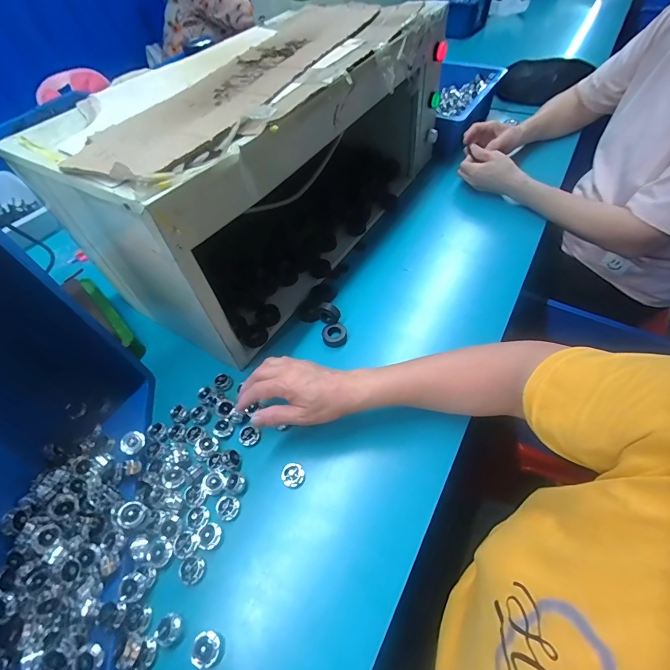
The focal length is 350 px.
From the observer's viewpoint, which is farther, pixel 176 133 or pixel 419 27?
pixel 419 27

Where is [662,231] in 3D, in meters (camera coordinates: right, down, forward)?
(0.521, -0.165, 0.565)

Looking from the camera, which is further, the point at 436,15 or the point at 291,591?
the point at 436,15

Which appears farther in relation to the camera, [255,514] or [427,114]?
[427,114]

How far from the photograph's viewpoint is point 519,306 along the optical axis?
806mm

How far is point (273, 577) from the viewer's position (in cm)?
36.2

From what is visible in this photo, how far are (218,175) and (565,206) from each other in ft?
1.973

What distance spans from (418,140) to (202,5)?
5.385 feet

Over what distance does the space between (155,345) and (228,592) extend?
37.6 centimetres

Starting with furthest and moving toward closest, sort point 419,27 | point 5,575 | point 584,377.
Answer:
point 419,27
point 5,575
point 584,377

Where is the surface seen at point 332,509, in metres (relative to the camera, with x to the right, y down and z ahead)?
(-0.003, 0.195, 0.397)

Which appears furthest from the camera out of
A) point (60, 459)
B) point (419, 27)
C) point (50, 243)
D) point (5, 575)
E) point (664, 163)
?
point (50, 243)

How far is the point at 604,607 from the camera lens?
0.189m

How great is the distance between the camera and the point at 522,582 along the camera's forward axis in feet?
0.806

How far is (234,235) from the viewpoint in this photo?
581mm

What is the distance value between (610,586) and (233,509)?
1.123 ft

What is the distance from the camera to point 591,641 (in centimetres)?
18.6

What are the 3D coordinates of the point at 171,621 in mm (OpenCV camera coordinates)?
(-157, 274, 340)

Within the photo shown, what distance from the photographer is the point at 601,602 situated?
19.1cm

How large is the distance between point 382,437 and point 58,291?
1.327 feet

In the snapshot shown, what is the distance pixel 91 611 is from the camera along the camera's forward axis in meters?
0.332

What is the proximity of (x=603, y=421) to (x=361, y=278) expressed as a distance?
0.438m

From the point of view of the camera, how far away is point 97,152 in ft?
1.215
